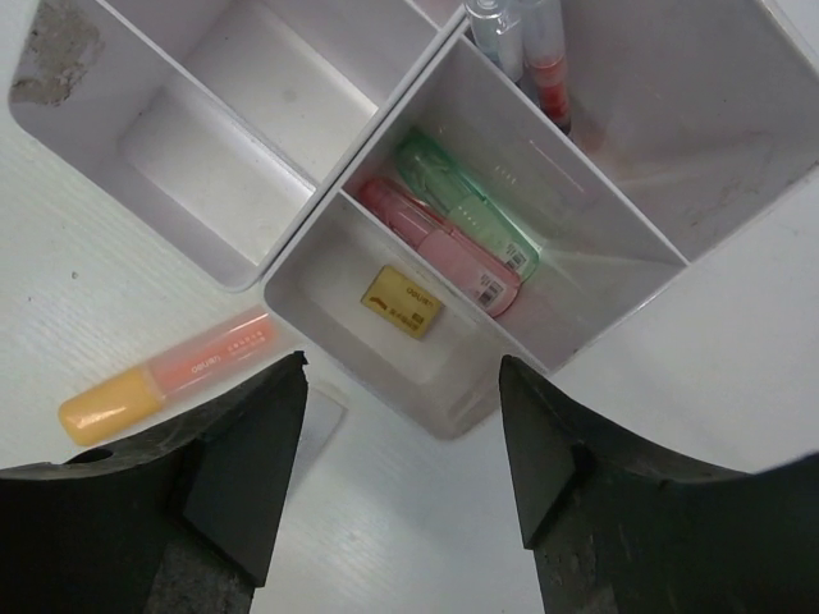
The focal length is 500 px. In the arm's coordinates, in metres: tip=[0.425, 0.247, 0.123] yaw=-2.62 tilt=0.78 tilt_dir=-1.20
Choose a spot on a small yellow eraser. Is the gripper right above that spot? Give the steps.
Small yellow eraser: pixel (393, 297)
Where the gripper would land: (381, 321)
Error right in the picture: about 0.005 m
Error up in the picture: about 0.013 m
Picture right, in the arm's axes = (cos(yaw), sin(yaw)) = (cos(-2.62), sin(-2.62)) = (-0.867, -0.498)
Picture up, in the arm's axes = (-sin(yaw), cos(yaw)) = (0.498, -0.867)
Move = error right * picture right + error up * picture up = 0.005 * (-0.867, -0.498) + 0.013 * (0.498, -0.867) = (0.002, -0.014) m
Target = tip + move = (0.425, 0.247) + (0.002, -0.014) = (0.427, 0.233) m
Distance to move = sqrt(0.002^2 + (-0.014)^2) = 0.014 m
Lined up (within 0.02 m)? 0.014 < 0.02, so yes
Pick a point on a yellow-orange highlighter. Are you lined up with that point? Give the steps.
Yellow-orange highlighter: pixel (177, 374)
Where the gripper would land: (381, 321)
Error right in the picture: about -0.093 m
Error up in the picture: about -0.021 m
Picture right, in the arm's axes = (cos(yaw), sin(yaw)) = (cos(-2.62), sin(-2.62)) = (-0.867, -0.498)
Picture up, in the arm's axes = (-sin(yaw), cos(yaw)) = (0.498, -0.867)
Move = error right * picture right + error up * picture up = -0.093 * (-0.867, -0.498) + (-0.021) * (0.498, -0.867) = (0.070, 0.065) m
Target = tip + move = (0.425, 0.247) + (0.070, 0.065) = (0.495, 0.312) m
Distance to move = sqrt(0.070^2 + 0.065^2) = 0.096 m
Lined up (within 0.02 m)? 0.096 >= 0.02, so no
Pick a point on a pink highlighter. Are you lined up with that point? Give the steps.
Pink highlighter: pixel (458, 259)
Where the gripper would land: (381, 321)
Error right in the picture: about 0.034 m
Error up in the picture: about 0.031 m
Picture right, in the arm's axes = (cos(yaw), sin(yaw)) = (cos(-2.62), sin(-2.62)) = (-0.867, -0.498)
Picture up, in the arm's axes = (-sin(yaw), cos(yaw)) = (0.498, -0.867)
Move = error right * picture right + error up * picture up = 0.034 * (-0.867, -0.498) + 0.031 * (0.498, -0.867) = (-0.014, -0.044) m
Target = tip + move = (0.425, 0.247) + (-0.014, -0.044) = (0.411, 0.203) m
Distance to move = sqrt((-0.014)^2 + (-0.044)^2) = 0.046 m
Lined up (within 0.02 m)? 0.046 >= 0.02, so no
